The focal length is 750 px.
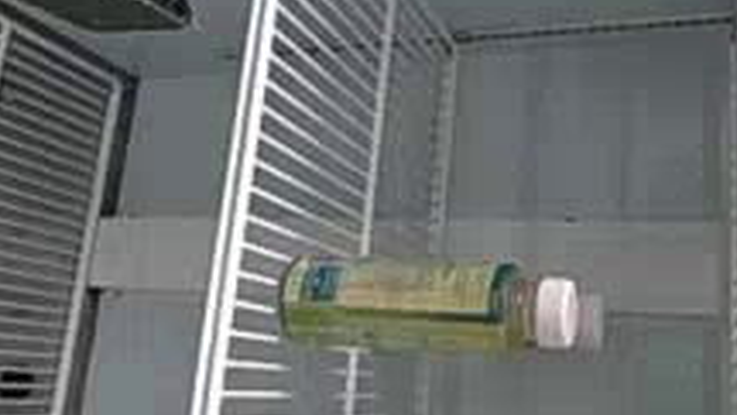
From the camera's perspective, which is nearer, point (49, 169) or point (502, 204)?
point (502, 204)

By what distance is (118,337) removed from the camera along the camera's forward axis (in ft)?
3.021

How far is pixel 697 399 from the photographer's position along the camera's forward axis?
62.6 centimetres

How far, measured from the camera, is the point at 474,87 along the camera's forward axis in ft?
2.556

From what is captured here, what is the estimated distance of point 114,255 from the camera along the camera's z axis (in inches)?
35.89

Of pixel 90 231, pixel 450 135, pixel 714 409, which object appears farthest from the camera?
pixel 90 231

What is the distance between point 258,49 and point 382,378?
358mm

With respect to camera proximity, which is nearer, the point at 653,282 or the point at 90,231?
the point at 653,282

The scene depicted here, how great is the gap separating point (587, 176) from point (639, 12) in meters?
0.162

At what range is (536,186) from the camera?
0.736 metres

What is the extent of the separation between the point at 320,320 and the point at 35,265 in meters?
0.555

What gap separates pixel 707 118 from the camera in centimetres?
67.7

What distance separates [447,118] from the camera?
0.761 metres

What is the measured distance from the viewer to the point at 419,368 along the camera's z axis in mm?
727

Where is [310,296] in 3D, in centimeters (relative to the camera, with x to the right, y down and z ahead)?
(-3.5, 5.6, 46.9)

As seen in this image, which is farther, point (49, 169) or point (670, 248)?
point (49, 169)

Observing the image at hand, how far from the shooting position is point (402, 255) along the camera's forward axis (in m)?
0.713

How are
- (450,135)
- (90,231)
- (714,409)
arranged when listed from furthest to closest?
(90,231) → (450,135) → (714,409)

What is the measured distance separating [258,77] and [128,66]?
1.882ft

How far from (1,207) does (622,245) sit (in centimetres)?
66.4

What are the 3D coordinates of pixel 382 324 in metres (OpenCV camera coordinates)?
(0.009, 0.070, 0.449)

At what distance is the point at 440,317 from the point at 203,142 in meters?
0.580

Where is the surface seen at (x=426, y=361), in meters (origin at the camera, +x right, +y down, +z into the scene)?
(0.059, 0.153, 0.732)
